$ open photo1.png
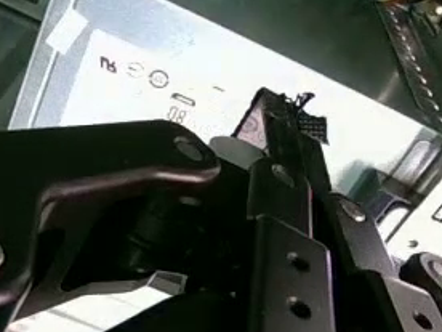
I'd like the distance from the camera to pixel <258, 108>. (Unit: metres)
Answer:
0.159 m
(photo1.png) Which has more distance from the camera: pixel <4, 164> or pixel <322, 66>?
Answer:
pixel <322, 66>
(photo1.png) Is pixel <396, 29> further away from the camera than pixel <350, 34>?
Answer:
yes
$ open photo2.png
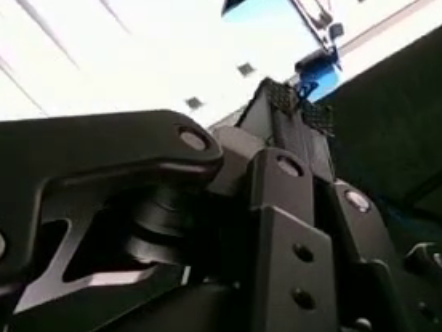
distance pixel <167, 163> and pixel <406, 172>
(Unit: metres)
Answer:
1.271 m
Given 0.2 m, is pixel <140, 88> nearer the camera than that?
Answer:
no
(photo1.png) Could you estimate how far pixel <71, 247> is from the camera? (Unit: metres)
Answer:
0.099 m
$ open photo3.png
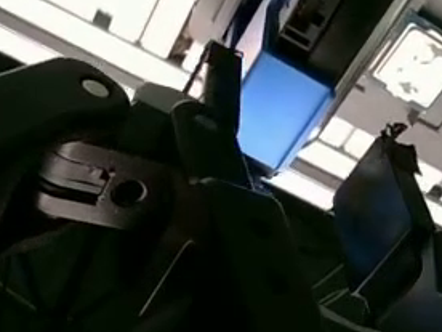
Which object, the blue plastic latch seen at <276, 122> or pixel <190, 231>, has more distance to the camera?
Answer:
the blue plastic latch seen at <276, 122>
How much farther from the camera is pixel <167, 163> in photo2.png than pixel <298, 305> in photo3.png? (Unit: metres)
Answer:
0.026 m
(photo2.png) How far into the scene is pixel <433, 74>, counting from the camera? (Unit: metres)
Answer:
1.193 m
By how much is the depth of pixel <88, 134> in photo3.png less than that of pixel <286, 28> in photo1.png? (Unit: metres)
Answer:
0.124 m
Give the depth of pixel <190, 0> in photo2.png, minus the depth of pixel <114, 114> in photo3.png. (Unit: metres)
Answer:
0.250 m
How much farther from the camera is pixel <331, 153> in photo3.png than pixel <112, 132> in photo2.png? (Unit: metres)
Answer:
0.231 m
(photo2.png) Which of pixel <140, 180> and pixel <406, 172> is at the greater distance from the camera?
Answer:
pixel <406, 172>
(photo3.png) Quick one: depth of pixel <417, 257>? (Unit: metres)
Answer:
0.119 m
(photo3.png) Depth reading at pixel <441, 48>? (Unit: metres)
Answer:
0.283 m
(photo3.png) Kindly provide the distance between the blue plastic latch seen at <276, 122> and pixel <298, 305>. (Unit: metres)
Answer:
0.083 m
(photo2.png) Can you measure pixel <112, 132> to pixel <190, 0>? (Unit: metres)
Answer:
0.266 m
